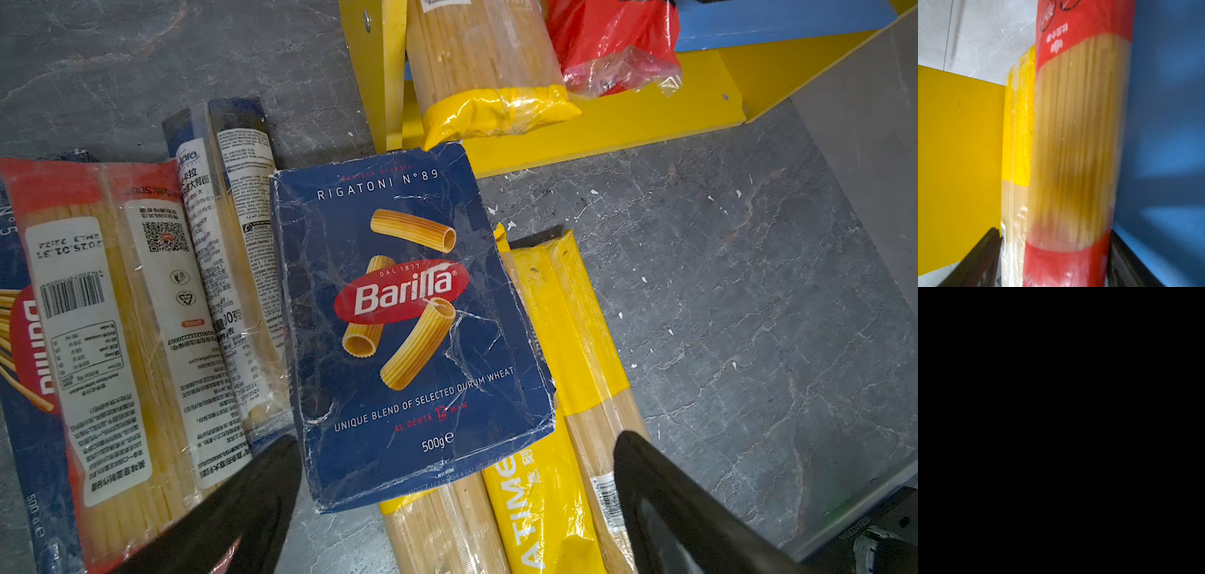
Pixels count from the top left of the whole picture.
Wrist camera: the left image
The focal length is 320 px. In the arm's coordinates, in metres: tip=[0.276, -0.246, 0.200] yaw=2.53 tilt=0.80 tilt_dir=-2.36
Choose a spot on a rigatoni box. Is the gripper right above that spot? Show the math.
Rigatoni box: at (406, 318)
Going straight down, the gripper lands at: (425, 424)
Offset right in the image ≈ -0.013 m
Offset up in the image ≈ 0.058 m
Image right, in the arm's axes = (cos(yaw), sin(yaw)) = (cos(2.53), sin(2.53)) = (-0.819, 0.574)
Image up, in the arm's axes = (-sin(yaw), cos(yaw)) = (-0.574, -0.819)
Move = offset right × image right + offset up × image up = -0.013 × (-0.819, 0.574) + 0.058 × (-0.574, -0.819) = (-0.023, -0.055) m
Target = tip + move = (0.276, -0.246) + (-0.023, -0.055) = (0.253, -0.301) m
Length of the move = √((-0.023)² + (-0.055)²) = 0.060 m
Lined up (within 0.02 m)? 0.060 ≥ 0.02, so no
